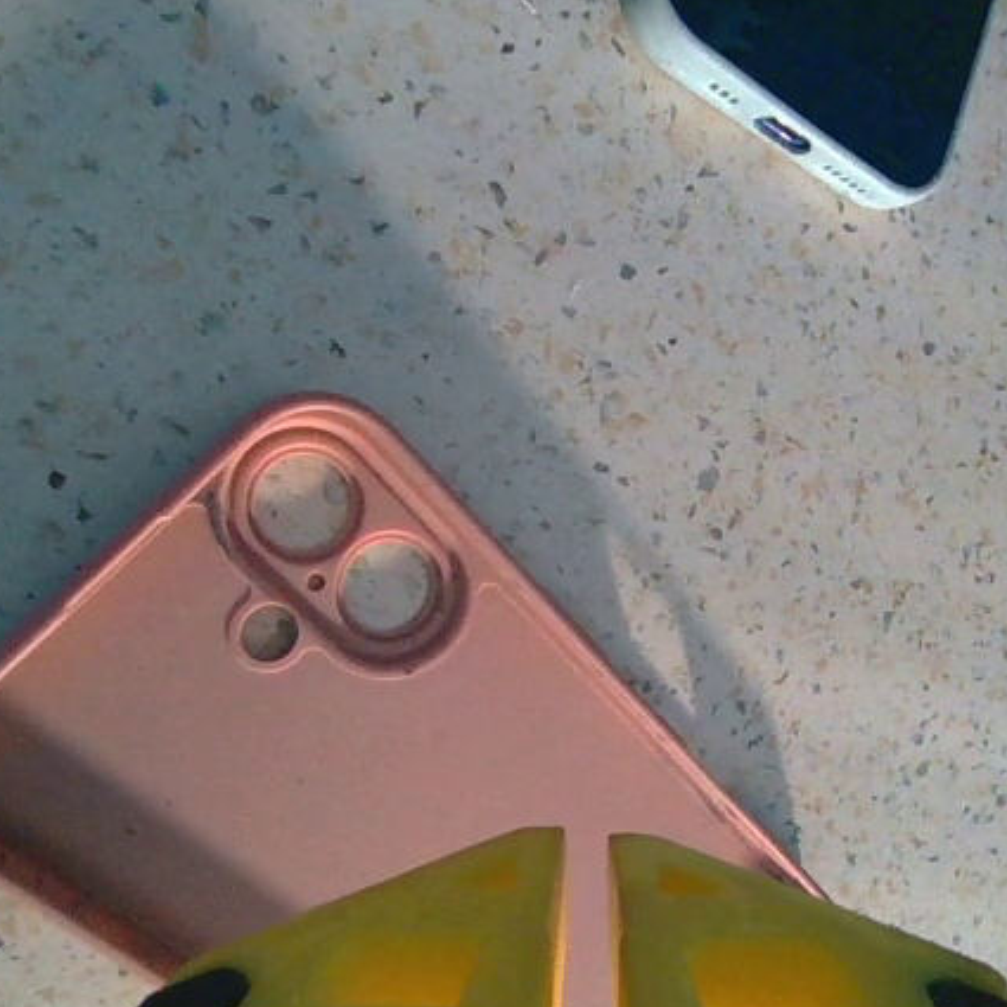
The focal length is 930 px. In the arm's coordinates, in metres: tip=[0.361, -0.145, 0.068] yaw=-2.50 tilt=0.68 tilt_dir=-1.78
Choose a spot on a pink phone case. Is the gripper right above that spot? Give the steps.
Pink phone case: pixel (290, 688)
Going straight down, the gripper lands at: (398, 752)
Offset right in the image: about -0.017 m
Offset up in the image: about 0.011 m
Image right, in the arm's axes = (cos(yaw), sin(yaw)) = (cos(-2.50), sin(-2.50)) = (-0.801, -0.598)
Image up, in the arm's axes = (-sin(yaw), cos(yaw)) = (0.598, -0.801)
Move = offset right * image right + offset up * image up = -0.017 * (-0.801, -0.598) + 0.011 * (0.598, -0.801) = (0.020, 0.001) m
Target = tip + move = (0.361, -0.145) + (0.020, 0.001) = (0.381, -0.144) m
Length of the move = sqrt(0.020^2 + 0.001^2) = 0.02002 m
Lined up (within 0.02 m)? 0.02002 >= 0.02, so no
